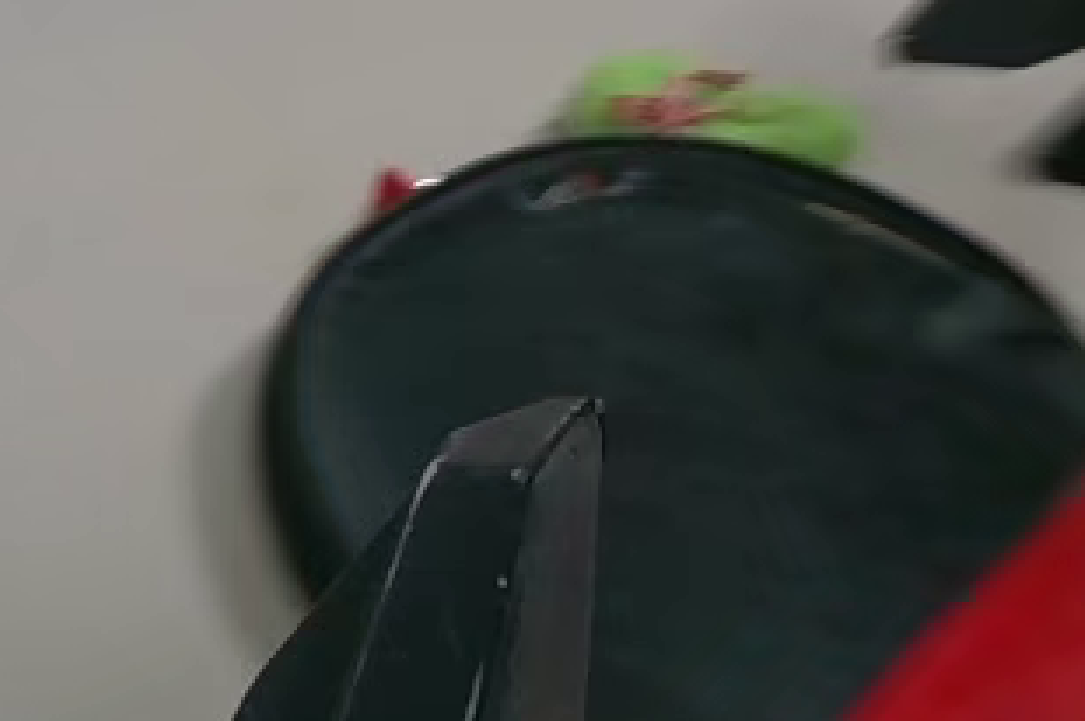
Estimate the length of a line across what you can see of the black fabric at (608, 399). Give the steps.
True size ≈ 15.0 cm
Edges: (337, 249), (962, 595)
Apparent size = √((962 − 337)² + (595 − 249)²) = 714 px
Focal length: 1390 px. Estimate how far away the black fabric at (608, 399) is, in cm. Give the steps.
Distance = focal length × true size ÷ apparent size = 1390 × 15.0 ÷ 714 = 29.2 cm
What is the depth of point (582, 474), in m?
0.096
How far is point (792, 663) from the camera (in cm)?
23.9
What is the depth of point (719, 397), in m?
0.289
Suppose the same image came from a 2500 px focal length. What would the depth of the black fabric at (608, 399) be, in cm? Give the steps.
Distance = focal length × true size ÷ apparent size = 2500 × 15.0 ÷ 714 = 52.5 cm
